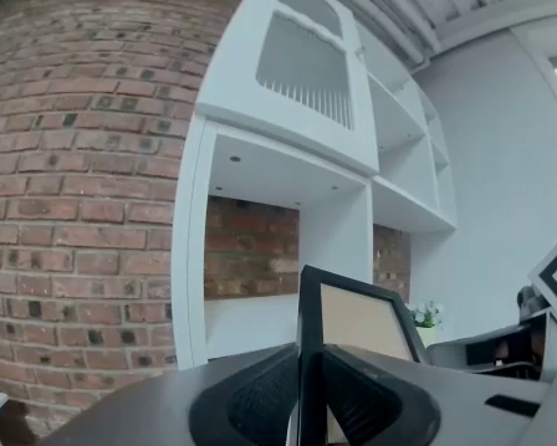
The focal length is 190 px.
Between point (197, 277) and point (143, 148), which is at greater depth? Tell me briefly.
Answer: point (143, 148)
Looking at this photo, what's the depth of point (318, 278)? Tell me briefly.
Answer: About 15.4 centimeters.
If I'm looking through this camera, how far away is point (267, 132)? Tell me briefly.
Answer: About 23.5 centimeters.
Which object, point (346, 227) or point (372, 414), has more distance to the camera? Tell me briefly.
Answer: Point (346, 227) is further away.
